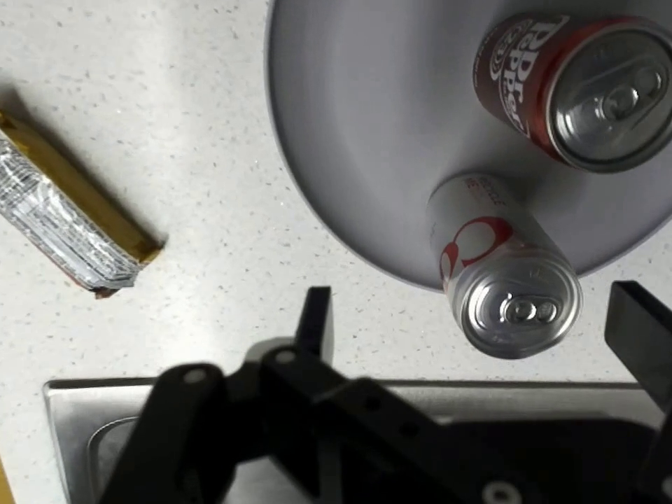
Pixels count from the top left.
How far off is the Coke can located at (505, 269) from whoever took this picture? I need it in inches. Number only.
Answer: 8
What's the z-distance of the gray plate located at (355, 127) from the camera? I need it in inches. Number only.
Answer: 11
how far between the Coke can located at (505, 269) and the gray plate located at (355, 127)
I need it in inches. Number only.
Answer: 5
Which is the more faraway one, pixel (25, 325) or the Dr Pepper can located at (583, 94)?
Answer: pixel (25, 325)
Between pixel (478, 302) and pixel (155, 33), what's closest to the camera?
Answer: pixel (478, 302)
